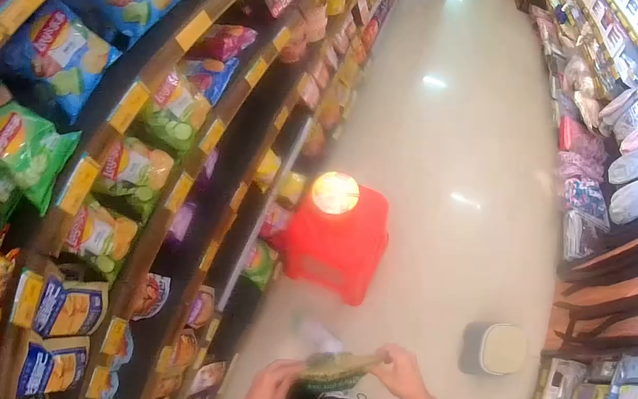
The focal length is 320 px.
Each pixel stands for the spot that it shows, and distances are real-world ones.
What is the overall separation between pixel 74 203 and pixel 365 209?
0.848m

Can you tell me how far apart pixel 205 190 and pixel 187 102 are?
1.162 ft

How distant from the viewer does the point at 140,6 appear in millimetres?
422

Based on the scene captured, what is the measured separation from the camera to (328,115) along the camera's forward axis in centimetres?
158.5

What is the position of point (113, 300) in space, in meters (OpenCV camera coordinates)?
(-0.418, 0.198, 0.528)

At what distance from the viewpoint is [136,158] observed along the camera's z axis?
21.61 inches

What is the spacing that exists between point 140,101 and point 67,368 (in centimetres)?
50.2

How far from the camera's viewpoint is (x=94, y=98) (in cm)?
65.3

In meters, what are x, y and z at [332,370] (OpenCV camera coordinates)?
(0.027, 0.304, 0.513)

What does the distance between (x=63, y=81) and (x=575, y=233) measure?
207.6 cm

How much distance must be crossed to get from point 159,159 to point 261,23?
51.6 centimetres

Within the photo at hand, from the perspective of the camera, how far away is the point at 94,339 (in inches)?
19.01

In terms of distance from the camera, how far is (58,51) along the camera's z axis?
1.082ft

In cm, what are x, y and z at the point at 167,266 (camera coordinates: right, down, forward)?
(-42.3, 18.3, 81.0)

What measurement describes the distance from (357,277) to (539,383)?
3.856 ft

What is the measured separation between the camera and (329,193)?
3.276 ft

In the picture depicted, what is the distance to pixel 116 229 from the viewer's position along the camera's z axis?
1.688 ft

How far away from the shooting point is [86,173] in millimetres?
379
